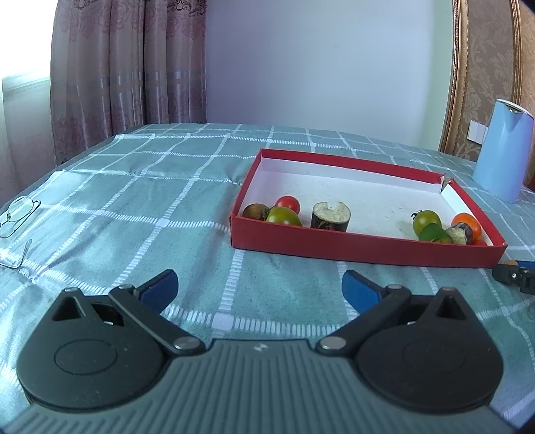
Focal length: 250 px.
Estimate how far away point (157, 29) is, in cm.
74.6
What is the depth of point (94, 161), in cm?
40.2
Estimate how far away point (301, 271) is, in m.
0.200
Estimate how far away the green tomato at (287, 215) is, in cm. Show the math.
Physical size ≈ 2.6 cm
Opposite edges: (269, 213), (298, 217)
Size in the image = √((298 - 269)² + (217 - 213)²) = 29 px
Distance from the camera = focal length · physical size / size in the image = 250 · 2.6 / 29 = 22.4 cm
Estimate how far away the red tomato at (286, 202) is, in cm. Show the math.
Physical size ≈ 2.3 cm
Opposite edges: (278, 199), (299, 207)
Size in the image = √((299 - 278)² + (207 - 199)²) = 22 px
Distance from the camera = focal length · physical size / size in the image = 250 · 2.3 / 22 = 26.1 cm
